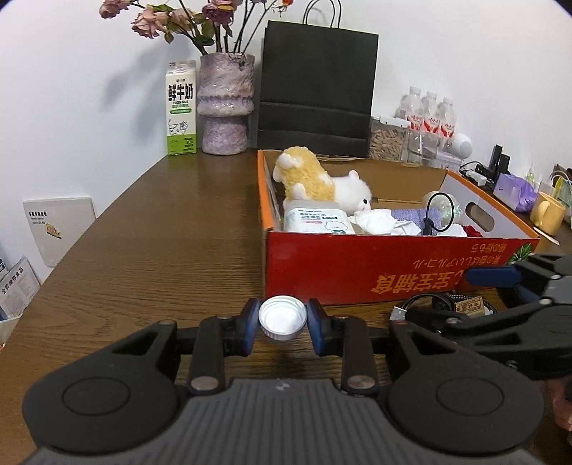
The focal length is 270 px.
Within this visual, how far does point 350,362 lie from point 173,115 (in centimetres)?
63.4

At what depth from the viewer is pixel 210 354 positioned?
7.3cm

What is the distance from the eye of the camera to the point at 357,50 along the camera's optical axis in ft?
1.536

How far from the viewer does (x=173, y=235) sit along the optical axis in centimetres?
29.3

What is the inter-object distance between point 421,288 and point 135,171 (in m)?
0.791

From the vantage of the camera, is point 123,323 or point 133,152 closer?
point 123,323

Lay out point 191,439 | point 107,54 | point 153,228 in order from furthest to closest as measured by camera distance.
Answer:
point 107,54 > point 153,228 > point 191,439

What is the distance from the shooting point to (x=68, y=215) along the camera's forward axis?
743 mm

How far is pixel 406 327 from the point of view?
89 millimetres

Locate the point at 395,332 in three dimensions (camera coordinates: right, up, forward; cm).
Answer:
(4.0, -3.3, 8.6)

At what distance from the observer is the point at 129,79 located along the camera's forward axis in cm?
55.6

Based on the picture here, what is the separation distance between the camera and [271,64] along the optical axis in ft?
1.609

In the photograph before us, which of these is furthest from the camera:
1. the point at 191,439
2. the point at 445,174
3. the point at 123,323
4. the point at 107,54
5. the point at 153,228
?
the point at 107,54

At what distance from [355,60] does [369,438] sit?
636 mm

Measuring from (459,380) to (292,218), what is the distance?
21.2 centimetres

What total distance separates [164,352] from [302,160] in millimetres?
285

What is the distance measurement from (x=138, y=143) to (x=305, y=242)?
0.708 m

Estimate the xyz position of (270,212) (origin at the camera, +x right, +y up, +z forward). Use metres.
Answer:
(-0.010, 0.020, 0.196)

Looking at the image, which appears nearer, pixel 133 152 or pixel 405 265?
pixel 405 265

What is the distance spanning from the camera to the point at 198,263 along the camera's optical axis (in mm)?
255

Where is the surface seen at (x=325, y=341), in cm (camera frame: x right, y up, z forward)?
(1.6, -4.0, 10.0)

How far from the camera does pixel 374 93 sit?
0.619 metres

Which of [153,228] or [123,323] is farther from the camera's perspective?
[153,228]
